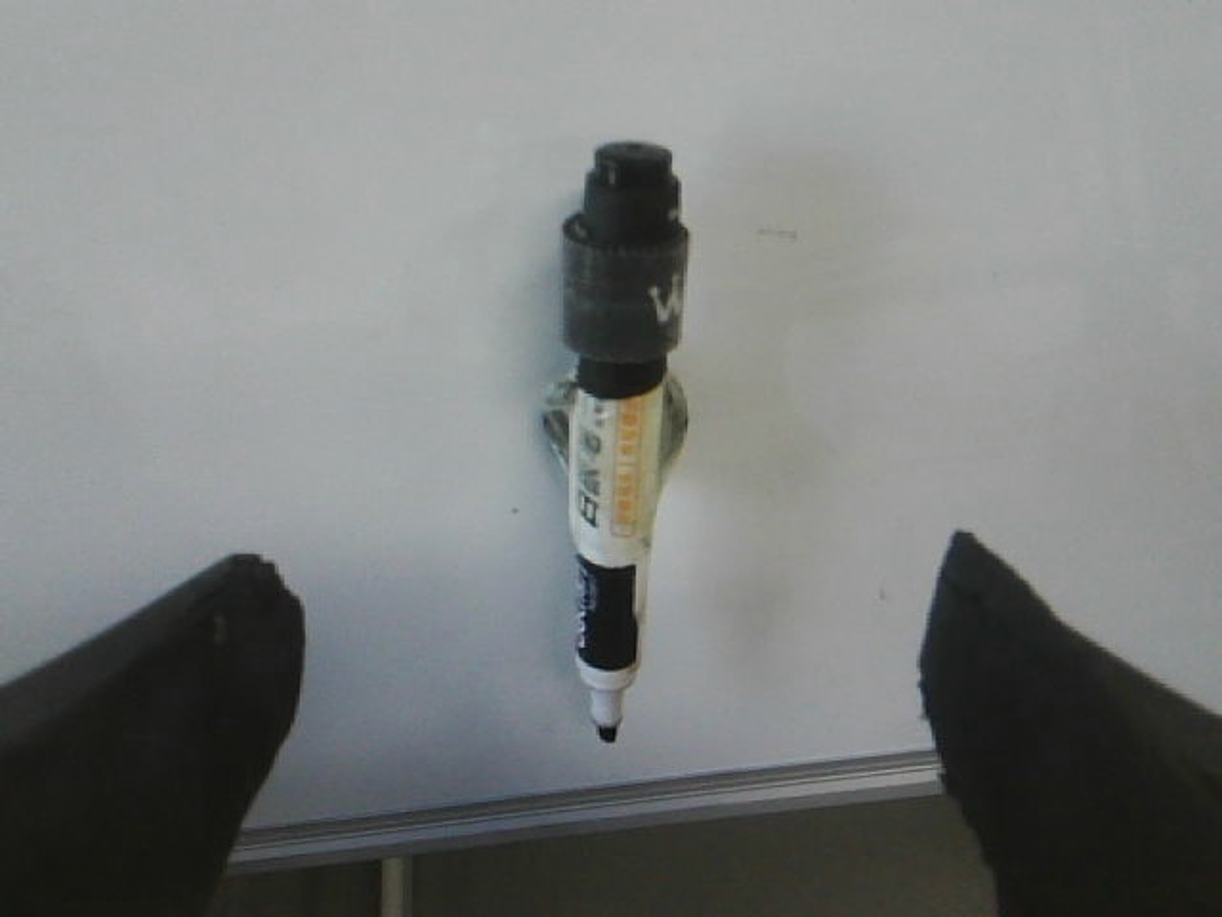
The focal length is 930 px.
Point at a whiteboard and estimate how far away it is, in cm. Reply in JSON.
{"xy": [281, 214], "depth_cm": 17.7}
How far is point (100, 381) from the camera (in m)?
0.196
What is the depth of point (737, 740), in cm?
25.7
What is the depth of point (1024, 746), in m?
0.087
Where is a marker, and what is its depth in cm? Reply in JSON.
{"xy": [617, 415], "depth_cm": 16.9}
